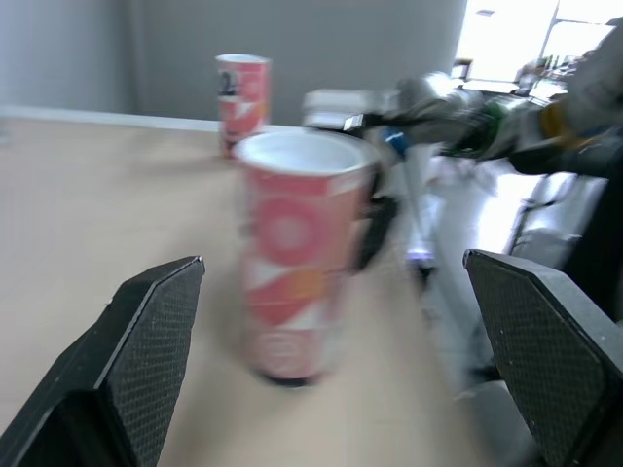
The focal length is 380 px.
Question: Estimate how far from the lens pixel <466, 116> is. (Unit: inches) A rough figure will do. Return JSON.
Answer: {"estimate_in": 15}

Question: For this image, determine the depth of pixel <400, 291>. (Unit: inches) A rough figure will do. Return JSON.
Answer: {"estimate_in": 13}

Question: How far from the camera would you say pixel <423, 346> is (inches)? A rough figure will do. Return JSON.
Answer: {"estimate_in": 11}

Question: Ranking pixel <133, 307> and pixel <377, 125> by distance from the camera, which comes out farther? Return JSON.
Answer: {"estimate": "pixel <377, 125>"}

